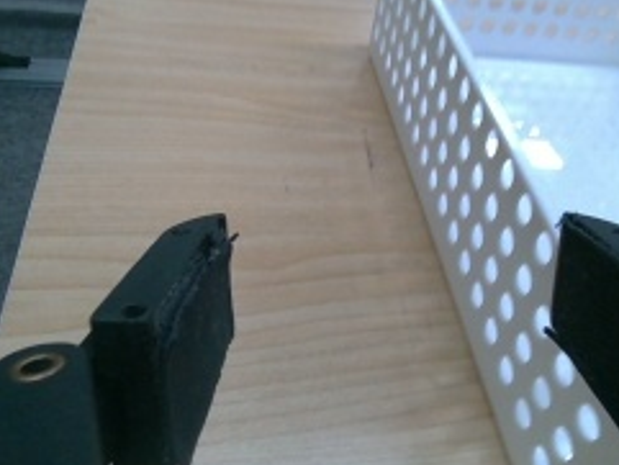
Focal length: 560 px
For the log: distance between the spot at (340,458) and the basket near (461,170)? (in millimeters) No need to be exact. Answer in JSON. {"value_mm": 110}
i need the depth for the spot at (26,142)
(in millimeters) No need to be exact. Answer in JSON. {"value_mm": 1080}
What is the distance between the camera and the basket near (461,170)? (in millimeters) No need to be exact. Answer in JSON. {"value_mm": 207}
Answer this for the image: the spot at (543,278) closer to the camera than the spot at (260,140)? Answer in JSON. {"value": true}
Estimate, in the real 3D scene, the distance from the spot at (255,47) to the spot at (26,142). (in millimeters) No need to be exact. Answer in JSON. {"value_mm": 906}
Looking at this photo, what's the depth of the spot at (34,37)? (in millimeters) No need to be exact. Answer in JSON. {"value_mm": 1268}
